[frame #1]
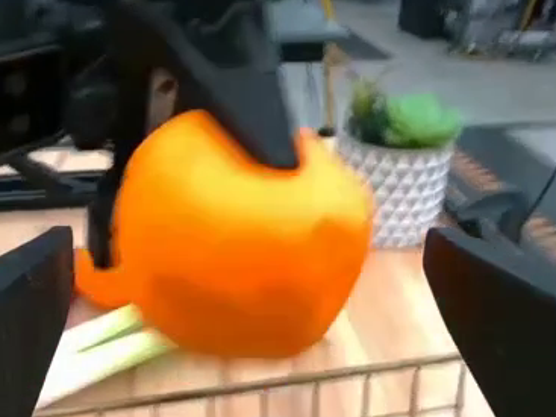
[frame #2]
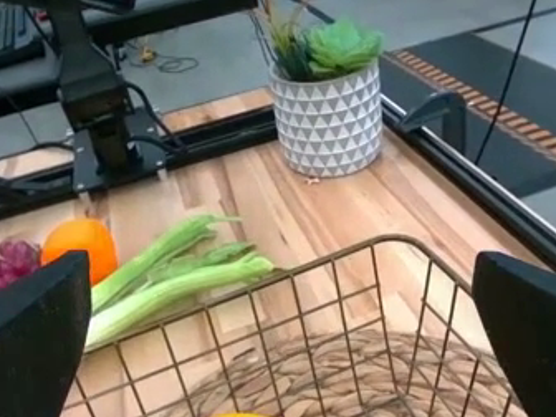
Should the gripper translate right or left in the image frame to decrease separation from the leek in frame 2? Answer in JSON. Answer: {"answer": "left"}
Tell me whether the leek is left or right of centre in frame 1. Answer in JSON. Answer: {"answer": "left"}
